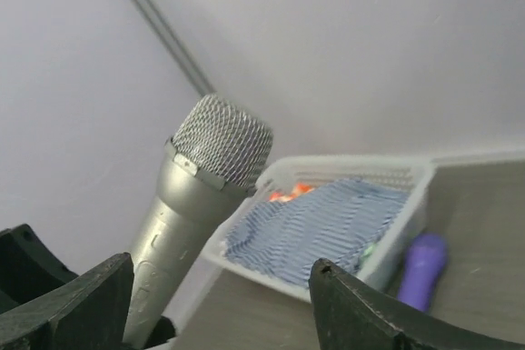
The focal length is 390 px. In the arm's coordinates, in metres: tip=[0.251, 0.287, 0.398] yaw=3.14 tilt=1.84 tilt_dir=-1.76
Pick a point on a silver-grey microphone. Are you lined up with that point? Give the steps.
Silver-grey microphone: pixel (217, 148)
Spot straight below the gripper: below the image
Error right in the image ≈ 0.016 m
Error up in the image ≈ 0.046 m
Image right, in the arm's axes = (cos(yaw), sin(yaw)) = (cos(3.14), sin(3.14)) = (-1.000, 0.002)
Image up, in the arm's axes = (-sin(yaw), cos(yaw)) = (-0.002, -1.000)
Move = error right × image right + error up × image up = 0.016 × (-1.000, 0.002) + 0.046 × (-0.002, -1.000) = (-0.016, -0.046) m
Goal = tip + move = (0.251, 0.287) + (-0.016, -0.046) = (0.235, 0.241) m
Distance to move = √((-0.016)² + (-0.046)²) = 0.049 m
Lined up (within 0.02 m)? 0.049 ≥ 0.02, so no
